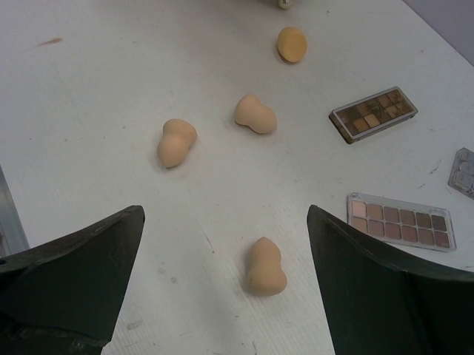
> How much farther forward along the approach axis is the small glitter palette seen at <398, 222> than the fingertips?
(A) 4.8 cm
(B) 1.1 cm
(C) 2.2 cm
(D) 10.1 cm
(D) 10.1 cm
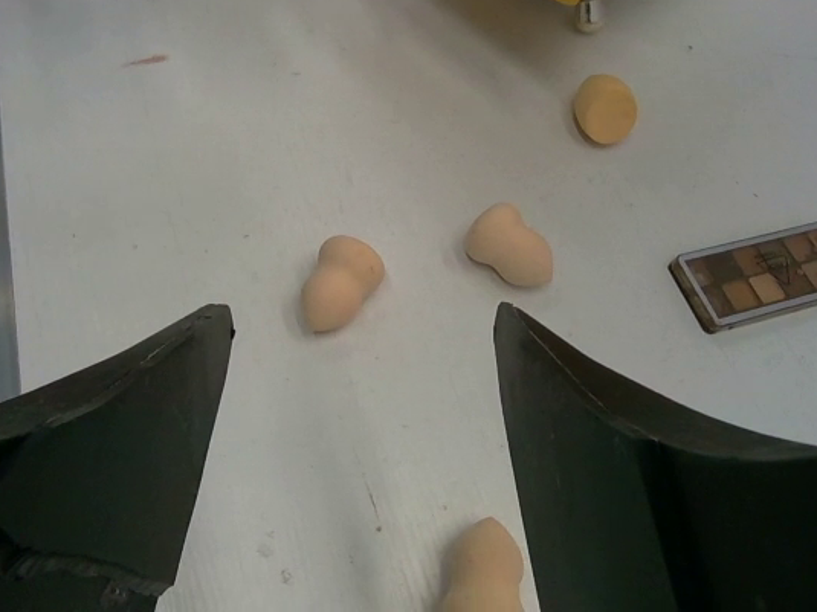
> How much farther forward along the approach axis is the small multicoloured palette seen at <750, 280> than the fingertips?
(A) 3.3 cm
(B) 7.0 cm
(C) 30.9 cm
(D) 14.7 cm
(D) 14.7 cm
